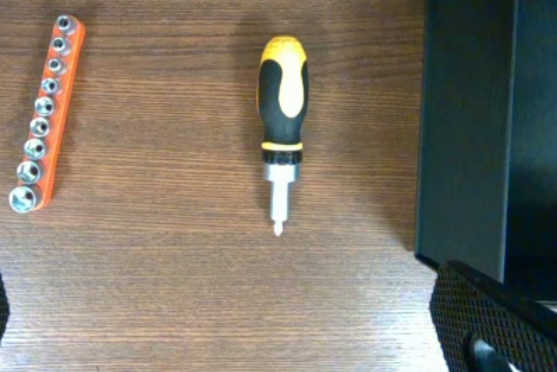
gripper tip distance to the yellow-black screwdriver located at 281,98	17.4 cm.
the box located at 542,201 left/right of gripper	Right.
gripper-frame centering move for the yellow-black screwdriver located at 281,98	Right by 3.4 cm and down by 2.7 cm.
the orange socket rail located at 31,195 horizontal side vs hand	Left.
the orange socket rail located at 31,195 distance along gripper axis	15.2 cm.
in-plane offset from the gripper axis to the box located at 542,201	Right by 20.7 cm and down by 9.8 cm.
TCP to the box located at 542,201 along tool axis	16.9 cm.
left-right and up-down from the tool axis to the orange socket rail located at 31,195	Left by 11.4 cm and down by 8.2 cm.
